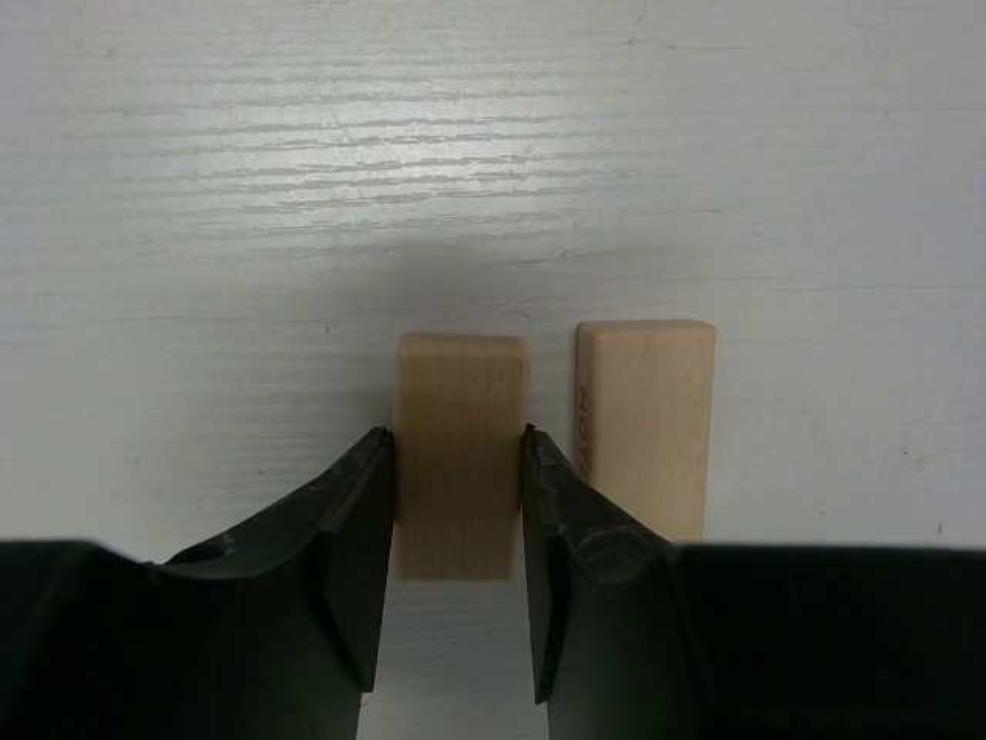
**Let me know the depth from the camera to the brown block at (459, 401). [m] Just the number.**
0.136

